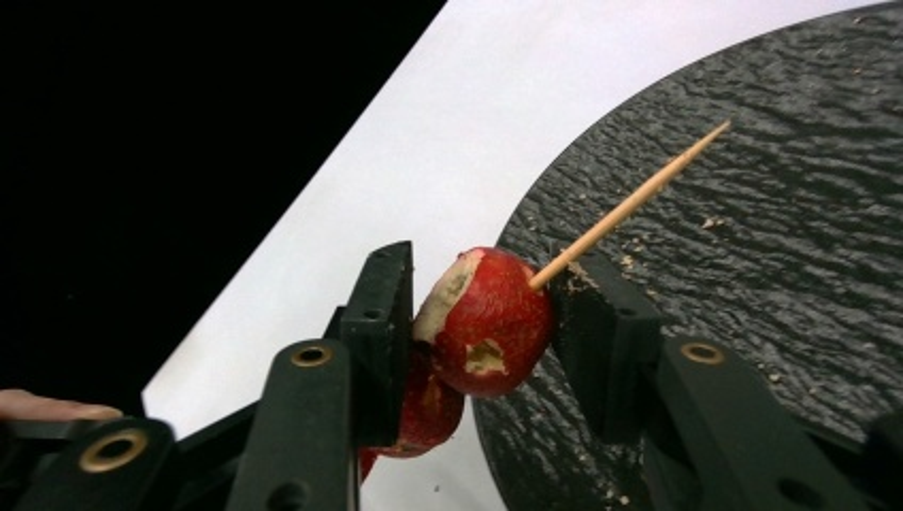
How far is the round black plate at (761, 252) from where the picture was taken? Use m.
0.146 metres
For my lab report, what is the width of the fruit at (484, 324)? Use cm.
2.6 centimetres
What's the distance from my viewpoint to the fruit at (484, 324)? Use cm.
9.0 centimetres
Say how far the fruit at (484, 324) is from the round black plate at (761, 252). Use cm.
10.9 centimetres
